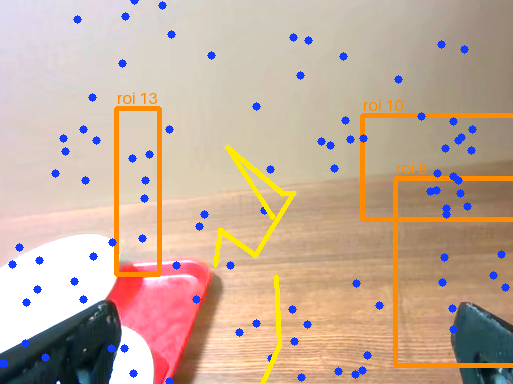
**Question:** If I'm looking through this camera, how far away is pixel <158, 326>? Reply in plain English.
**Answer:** In camera coordinates, pixel <158, 326> has a depth of 37.0 centimetres.

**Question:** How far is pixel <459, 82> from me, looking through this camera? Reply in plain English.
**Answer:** The z-distance from the camera to pixel <459, 82> is 50.9 centimetres.

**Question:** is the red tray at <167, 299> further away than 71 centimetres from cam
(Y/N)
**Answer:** N

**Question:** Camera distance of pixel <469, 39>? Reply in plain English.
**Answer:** The range from the camera to pixel <469, 39> is 48.2 centimetres.

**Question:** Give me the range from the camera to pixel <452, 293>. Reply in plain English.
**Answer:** Pixel <452, 293> appears at a camera distance of 32.4 centimetres.

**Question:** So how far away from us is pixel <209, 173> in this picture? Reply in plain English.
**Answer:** Pixel <209, 173> has a depth from the camera of 64.5 centimetres.

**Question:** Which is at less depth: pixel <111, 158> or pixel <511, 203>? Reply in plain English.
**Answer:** Checking pixel <111, 158> against pixel <511, 203>, the one with less depth is pixel <511, 203>.

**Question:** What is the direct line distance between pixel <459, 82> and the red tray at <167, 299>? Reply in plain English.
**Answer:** The actual distance between pixel <459, 82> and the red tray at <167, 299> is close to 52.1 centimetres.

